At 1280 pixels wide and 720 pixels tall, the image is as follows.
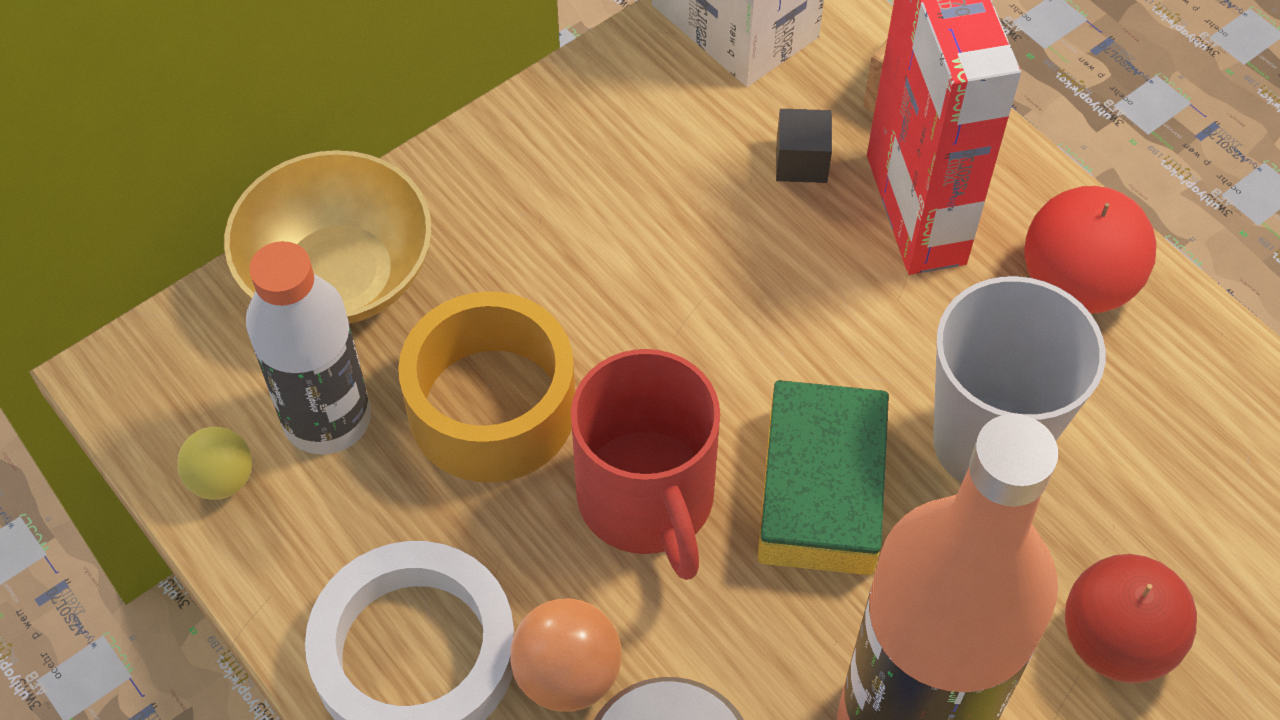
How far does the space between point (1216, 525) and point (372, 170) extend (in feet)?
1.715

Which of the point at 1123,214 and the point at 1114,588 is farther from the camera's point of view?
the point at 1123,214

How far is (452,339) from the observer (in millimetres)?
1004

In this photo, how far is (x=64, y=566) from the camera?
1889 mm

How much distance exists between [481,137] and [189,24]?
34.7 centimetres

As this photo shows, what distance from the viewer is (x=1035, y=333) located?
955mm

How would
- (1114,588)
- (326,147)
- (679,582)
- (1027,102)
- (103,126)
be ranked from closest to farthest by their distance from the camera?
(1114,588), (679,582), (103,126), (326,147), (1027,102)

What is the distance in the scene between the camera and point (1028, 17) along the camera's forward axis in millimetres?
2285

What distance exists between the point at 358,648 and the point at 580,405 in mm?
175

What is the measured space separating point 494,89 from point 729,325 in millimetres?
229

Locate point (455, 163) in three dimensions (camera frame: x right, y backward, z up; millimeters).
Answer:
(-114, -1099, 122)

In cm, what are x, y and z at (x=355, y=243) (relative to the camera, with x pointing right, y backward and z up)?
(-17.1, -106.3, 7.0)

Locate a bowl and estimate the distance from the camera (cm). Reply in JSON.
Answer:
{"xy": [336, 225], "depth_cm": 106.9}

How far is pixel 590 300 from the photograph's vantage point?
1.047m

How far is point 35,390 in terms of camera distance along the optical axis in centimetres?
151.7

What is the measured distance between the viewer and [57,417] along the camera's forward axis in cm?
156.4

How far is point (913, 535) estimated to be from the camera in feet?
2.413

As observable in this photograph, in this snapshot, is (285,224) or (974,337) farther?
(285,224)
